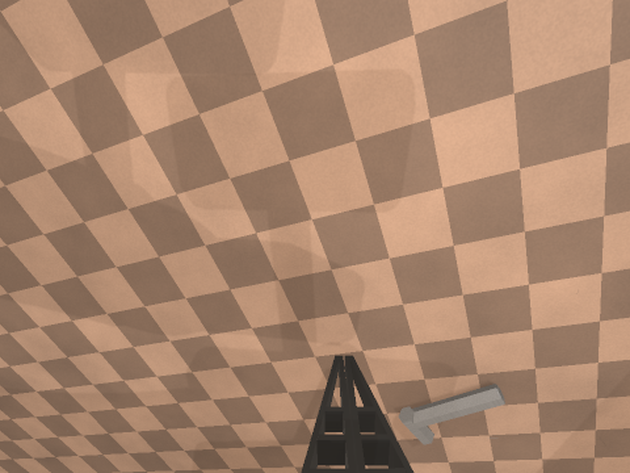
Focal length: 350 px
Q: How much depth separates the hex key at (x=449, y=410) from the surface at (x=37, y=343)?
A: The distance from the camera to the surface at (x=37, y=343) exceeds that to the hex key at (x=449, y=410) by 3.3 cm.
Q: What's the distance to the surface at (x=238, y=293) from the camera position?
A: The estimated depth of the surface at (x=238, y=293) from the camera is 15.5 cm.
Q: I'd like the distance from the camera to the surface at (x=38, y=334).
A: From the lens, the surface at (x=38, y=334) is about 19.1 cm away.
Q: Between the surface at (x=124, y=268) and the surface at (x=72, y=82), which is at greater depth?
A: For the surface at (x=124, y=268) versus the surface at (x=72, y=82), the deeper object is the surface at (x=124, y=268).
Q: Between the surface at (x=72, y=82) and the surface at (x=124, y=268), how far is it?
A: The 3D distance between the surface at (x=124, y=268) and the surface at (x=72, y=82) comes to 7.6 cm.
